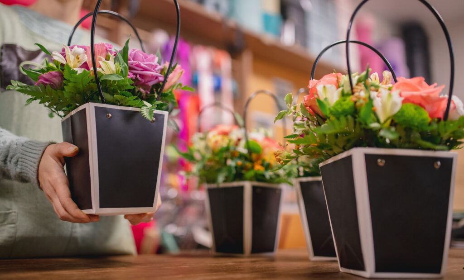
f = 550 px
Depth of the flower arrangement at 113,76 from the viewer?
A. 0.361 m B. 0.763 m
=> B. 0.763 m
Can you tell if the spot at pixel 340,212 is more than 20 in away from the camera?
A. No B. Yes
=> B. Yes
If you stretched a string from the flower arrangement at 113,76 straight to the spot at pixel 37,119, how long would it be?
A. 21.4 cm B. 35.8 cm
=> B. 35.8 cm
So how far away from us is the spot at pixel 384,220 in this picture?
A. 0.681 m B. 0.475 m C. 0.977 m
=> A. 0.681 m
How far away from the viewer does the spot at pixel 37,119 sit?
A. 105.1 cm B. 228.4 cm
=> A. 105.1 cm
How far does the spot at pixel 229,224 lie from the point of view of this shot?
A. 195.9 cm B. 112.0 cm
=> B. 112.0 cm
